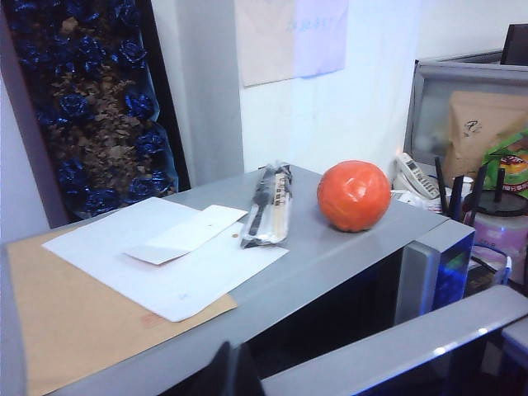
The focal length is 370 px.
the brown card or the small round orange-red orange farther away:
the small round orange-red orange
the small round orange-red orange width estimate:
75 mm
